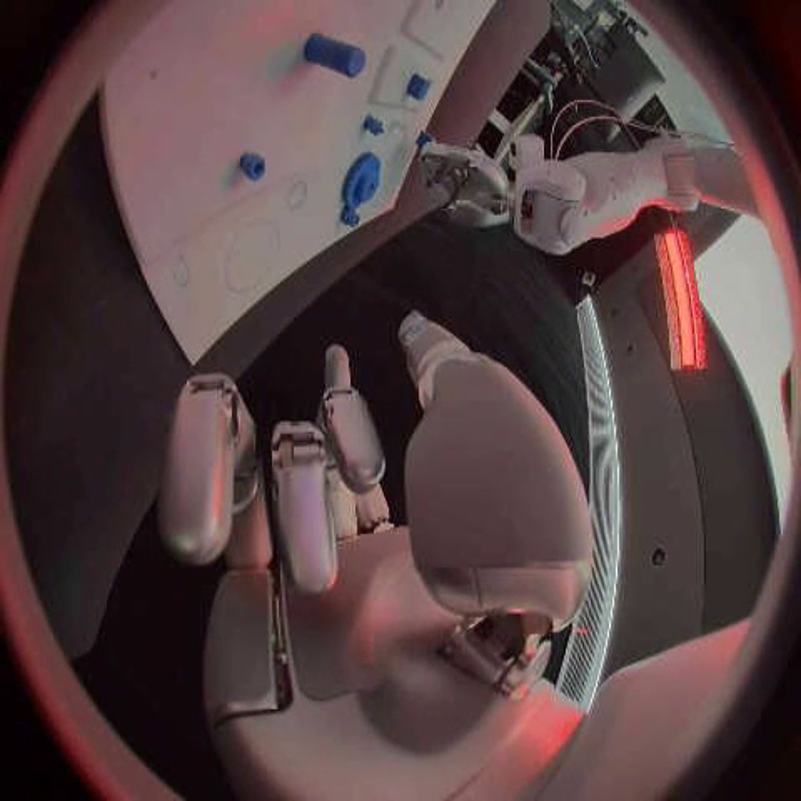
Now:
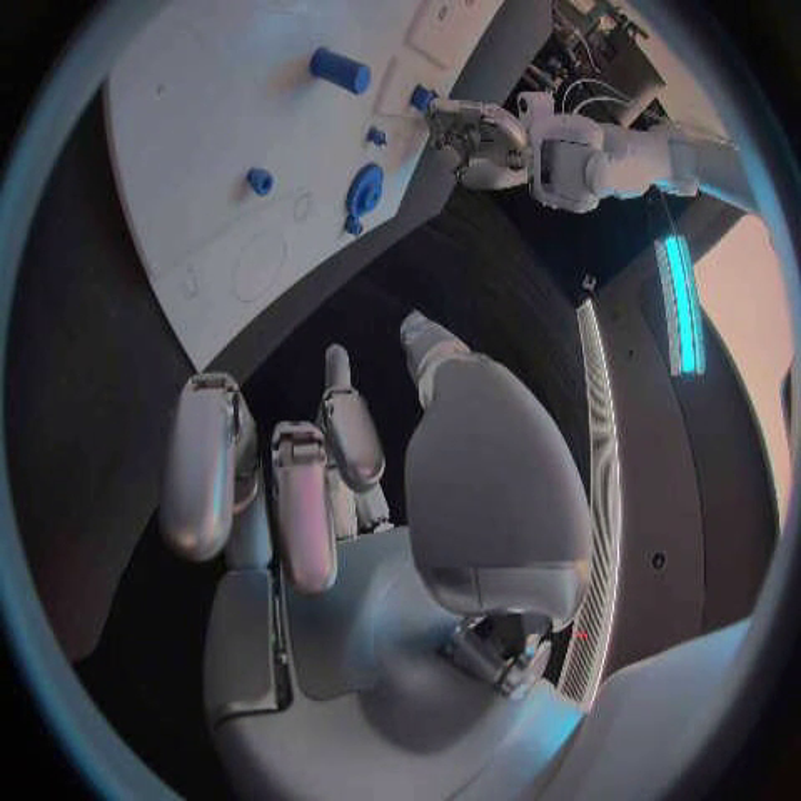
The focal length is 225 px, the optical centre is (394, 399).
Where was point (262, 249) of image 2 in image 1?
[256, 237]
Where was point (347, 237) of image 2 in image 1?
[344, 228]
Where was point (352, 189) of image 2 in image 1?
[349, 178]
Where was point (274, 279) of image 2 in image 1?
[268, 269]
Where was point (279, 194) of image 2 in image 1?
[273, 179]
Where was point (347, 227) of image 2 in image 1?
[344, 218]
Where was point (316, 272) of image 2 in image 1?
[312, 265]
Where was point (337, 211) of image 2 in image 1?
[333, 200]
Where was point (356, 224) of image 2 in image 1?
[352, 215]
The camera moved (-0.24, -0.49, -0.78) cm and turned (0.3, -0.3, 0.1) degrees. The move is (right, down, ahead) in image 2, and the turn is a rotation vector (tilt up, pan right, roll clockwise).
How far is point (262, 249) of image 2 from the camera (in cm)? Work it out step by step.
Match in image 1: (256, 237)
Lens distortion: too large to triangulate
Depth: about 16.9 cm
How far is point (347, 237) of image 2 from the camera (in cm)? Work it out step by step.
Match in image 1: (344, 228)
Lens distortion: too large to triangulate
Depth: about 29.7 cm
